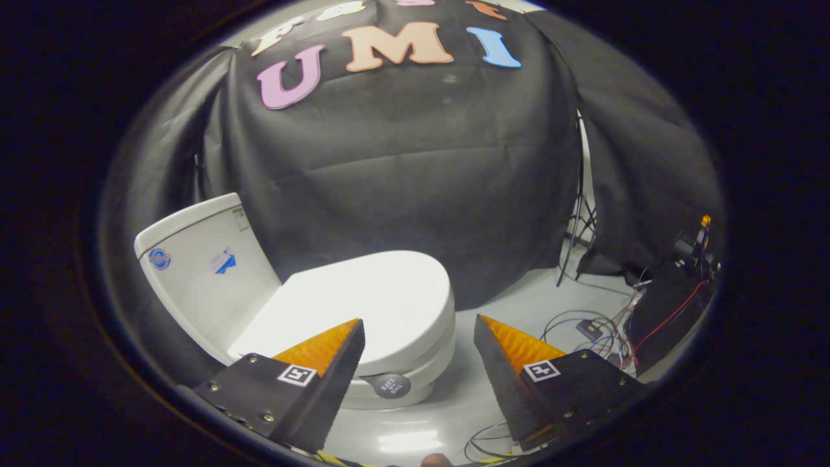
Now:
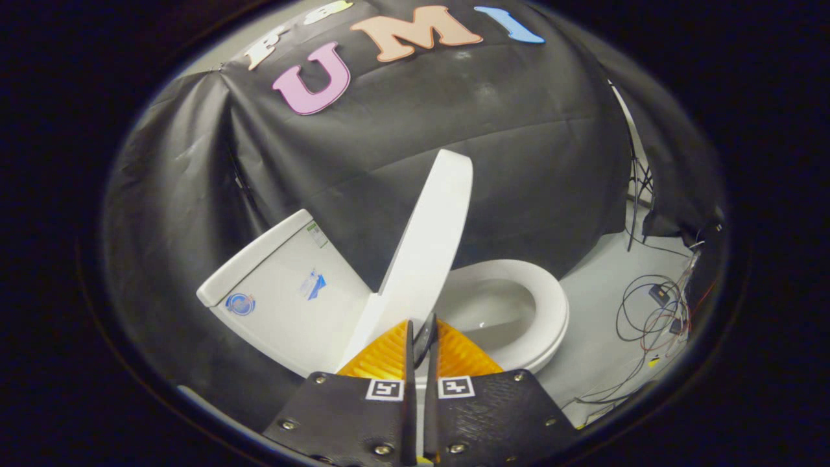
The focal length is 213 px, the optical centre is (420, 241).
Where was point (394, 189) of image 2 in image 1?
[323, 192]
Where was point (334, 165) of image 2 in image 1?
[278, 160]
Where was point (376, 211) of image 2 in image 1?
[301, 211]
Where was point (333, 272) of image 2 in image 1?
[246, 255]
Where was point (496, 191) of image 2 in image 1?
[415, 207]
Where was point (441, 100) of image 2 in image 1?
[388, 114]
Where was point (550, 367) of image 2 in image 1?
[448, 391]
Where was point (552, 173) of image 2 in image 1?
[477, 198]
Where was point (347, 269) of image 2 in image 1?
[257, 257]
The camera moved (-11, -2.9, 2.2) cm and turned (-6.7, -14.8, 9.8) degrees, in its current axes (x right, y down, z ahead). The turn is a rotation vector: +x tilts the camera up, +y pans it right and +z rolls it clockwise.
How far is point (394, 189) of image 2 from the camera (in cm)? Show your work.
In image 1: (323, 192)
Lens distortion: too large to triangulate
Depth by eye ~ 65.7 cm
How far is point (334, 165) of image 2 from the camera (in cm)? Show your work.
In image 1: (278, 160)
Lens distortion: too large to triangulate
Depth by eye ~ 64.0 cm
